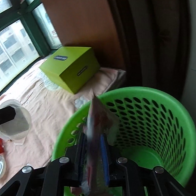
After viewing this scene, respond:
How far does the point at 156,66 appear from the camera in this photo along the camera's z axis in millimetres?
630

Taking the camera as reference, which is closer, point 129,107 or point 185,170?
point 185,170

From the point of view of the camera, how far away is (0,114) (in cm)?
10.6

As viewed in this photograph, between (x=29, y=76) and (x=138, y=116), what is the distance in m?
0.671

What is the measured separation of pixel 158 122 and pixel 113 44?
252 mm

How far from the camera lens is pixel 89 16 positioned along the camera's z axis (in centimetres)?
30.3

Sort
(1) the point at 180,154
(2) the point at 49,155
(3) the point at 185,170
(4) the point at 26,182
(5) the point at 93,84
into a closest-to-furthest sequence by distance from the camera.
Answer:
(4) the point at 26,182
(3) the point at 185,170
(1) the point at 180,154
(2) the point at 49,155
(5) the point at 93,84

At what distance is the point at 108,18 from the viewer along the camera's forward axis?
10.96 inches

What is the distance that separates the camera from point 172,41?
46.1cm

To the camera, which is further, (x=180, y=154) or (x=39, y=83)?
(x=39, y=83)

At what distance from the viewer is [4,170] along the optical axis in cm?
23.8

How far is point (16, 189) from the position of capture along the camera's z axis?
0.044m

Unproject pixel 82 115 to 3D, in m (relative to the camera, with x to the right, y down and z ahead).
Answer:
(-0.038, 0.044, 0.292)

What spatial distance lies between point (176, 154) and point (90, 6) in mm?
418

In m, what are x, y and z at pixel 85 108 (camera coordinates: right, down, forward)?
(-0.029, 0.026, 0.294)

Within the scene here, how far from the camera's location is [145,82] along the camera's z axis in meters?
0.544

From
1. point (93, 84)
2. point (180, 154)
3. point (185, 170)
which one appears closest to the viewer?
point (185, 170)

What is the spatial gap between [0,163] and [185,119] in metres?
0.514

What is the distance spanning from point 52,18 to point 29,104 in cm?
36.7

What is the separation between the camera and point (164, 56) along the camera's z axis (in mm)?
550

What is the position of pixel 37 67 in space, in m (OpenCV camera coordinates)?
(-0.397, -0.206, 0.720)

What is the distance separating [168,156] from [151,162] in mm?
103

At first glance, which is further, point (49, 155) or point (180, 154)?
point (49, 155)
